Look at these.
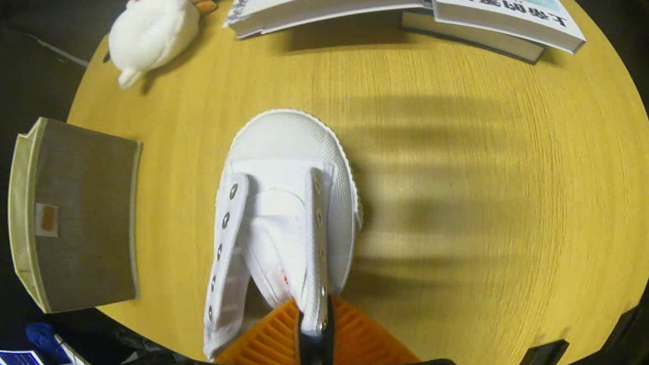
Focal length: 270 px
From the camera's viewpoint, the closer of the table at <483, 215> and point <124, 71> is the table at <483, 215>.
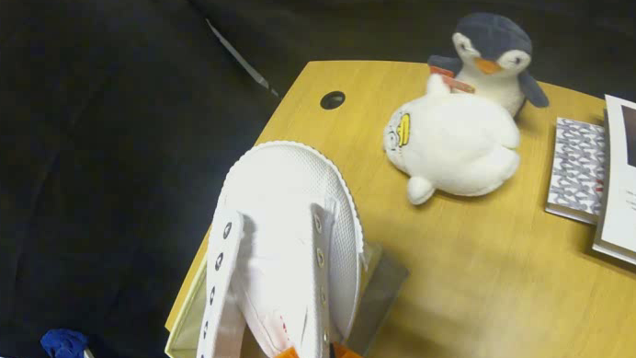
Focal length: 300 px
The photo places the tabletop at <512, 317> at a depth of 28.3 centimetres.
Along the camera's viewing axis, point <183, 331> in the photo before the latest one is 28.5 centimetres out.
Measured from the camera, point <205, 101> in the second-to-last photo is 31.3 centimetres away.
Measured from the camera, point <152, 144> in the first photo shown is 33.3 centimetres away.
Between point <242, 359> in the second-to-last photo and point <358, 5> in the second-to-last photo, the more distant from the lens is point <358, 5> in the second-to-last photo.
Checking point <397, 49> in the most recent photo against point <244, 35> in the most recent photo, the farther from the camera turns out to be point <244, 35> in the most recent photo.
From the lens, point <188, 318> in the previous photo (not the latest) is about 28.5 centimetres away.
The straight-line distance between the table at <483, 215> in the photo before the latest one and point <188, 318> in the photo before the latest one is 37.2 centimetres.
